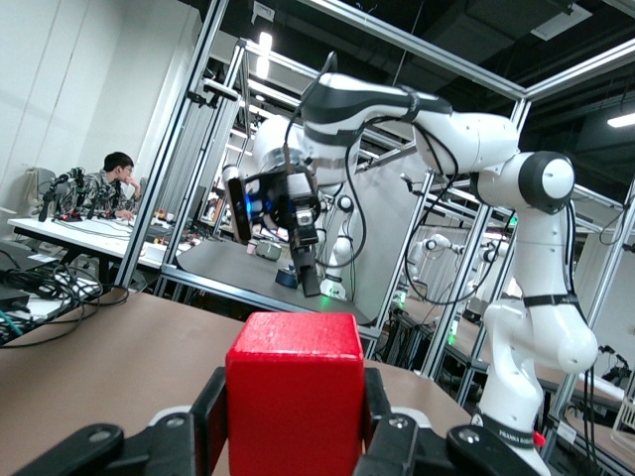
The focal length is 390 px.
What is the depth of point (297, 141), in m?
0.608
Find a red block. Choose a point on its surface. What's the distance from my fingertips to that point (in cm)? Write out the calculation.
Where the fingertips would meet: pixel (296, 387), depth ≈ 16.4 cm
Red block: pixel (294, 371), depth ≈ 13.5 cm
Forward = object depth − fingertip depth = 13.5 − 16.4 = -2.9 cm
Right of the fingertips ≈ 0.1 cm
Down from the fingertips ≈ -1.7 cm
Distance = √(forward² + right² + down²) = √((-2.9)² + 0.1² + (-1.7)²) = 3.4 cm
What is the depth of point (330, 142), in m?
0.597
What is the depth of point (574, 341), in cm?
70.1
